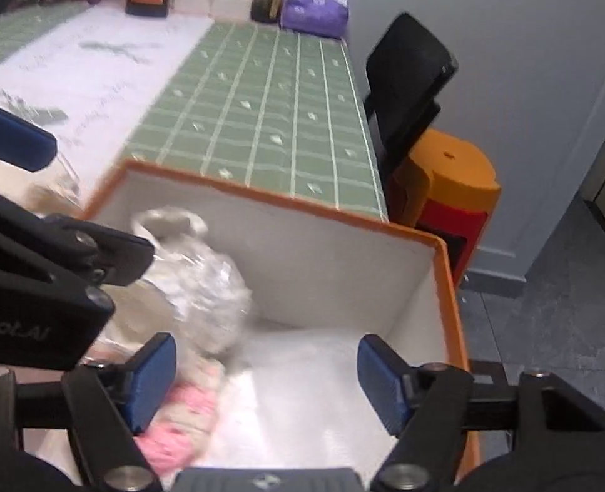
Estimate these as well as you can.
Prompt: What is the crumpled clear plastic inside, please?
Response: A white box with orange edges

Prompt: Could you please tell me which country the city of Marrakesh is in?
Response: Morocco

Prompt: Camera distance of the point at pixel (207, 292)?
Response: About 26.2 cm

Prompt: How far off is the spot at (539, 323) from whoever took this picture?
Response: About 154.8 cm

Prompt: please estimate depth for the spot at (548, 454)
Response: About 5.9 cm

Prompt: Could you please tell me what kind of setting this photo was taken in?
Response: Indoors, in a room

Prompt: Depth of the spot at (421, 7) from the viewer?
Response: About 102.1 cm

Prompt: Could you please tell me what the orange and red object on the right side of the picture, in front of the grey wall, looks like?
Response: It looks like a stack of plastic stools, with an orange one above a red one.

